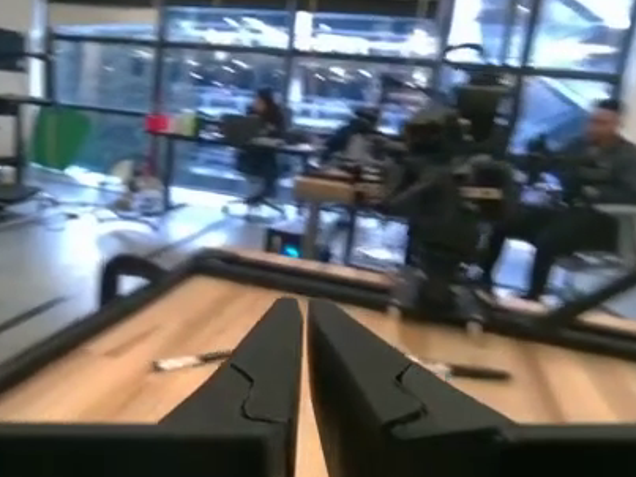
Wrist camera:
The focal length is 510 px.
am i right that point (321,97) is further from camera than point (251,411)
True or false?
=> True.
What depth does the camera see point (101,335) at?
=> 0.55 m.
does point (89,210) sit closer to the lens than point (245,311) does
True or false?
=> False.
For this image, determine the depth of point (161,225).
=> 4.30 m.
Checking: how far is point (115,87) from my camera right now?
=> 4.79 m.
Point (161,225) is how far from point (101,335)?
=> 3.91 m.
